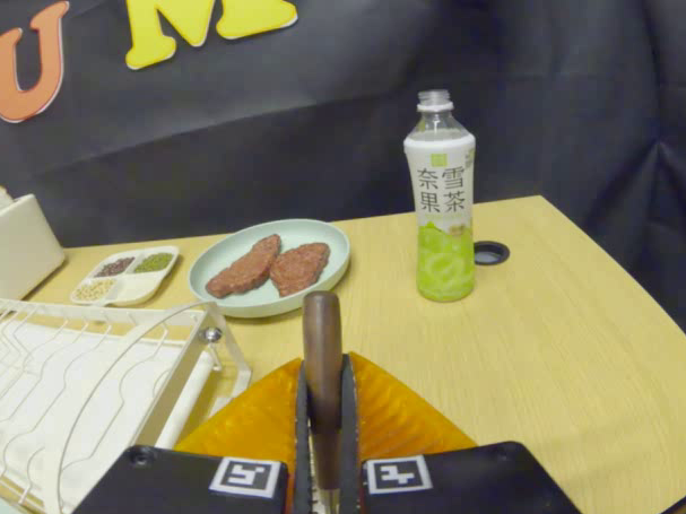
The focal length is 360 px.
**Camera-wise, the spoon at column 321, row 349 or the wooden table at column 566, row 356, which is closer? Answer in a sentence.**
The spoon at column 321, row 349 and the wooden table at column 566, row 356 differ in depth, and the closer of them is the spoon.

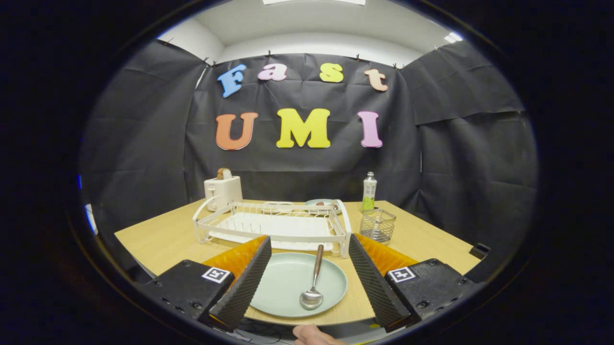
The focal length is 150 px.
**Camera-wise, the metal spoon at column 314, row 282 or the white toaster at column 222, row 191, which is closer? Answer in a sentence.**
The metal spoon at column 314, row 282 and the white toaster at column 222, row 191 differ in depth, and the closer of them is the metal spoon.

